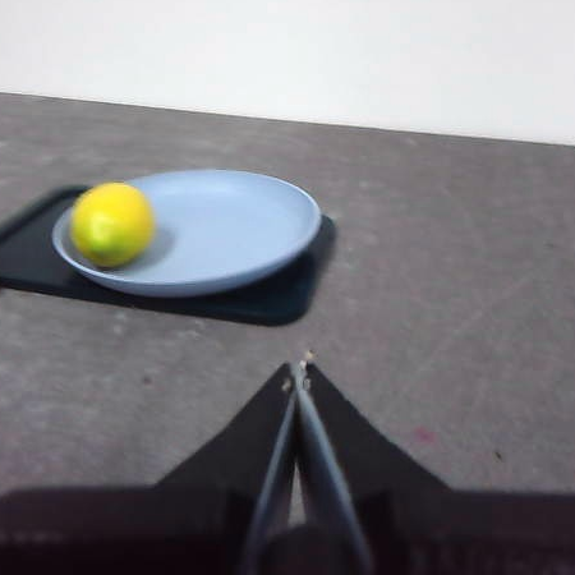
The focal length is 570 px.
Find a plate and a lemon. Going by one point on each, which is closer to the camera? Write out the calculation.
Plate: pixel (230, 237), depth ≈ 46.3 cm
Lemon: pixel (113, 222), depth ≈ 39.4 cm
Depths: 39.4 < 46.3
Closer to the camera: lemon
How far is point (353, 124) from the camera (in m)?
0.769
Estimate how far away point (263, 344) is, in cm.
36.7
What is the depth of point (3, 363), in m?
0.344
